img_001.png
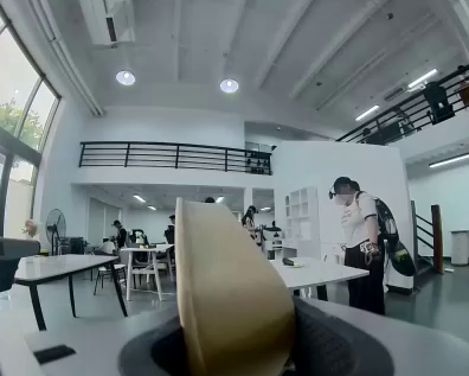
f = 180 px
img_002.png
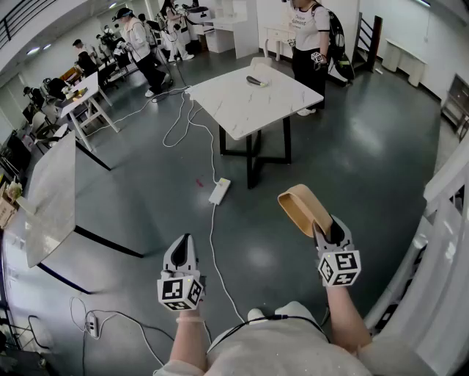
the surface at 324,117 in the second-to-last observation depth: 6.59 meters
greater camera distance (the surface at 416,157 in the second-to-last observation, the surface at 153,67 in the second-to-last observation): the surface at 153,67 in the second-to-last observation
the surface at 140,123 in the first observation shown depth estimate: 5.06 meters
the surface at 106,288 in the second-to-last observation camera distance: 2.32 meters
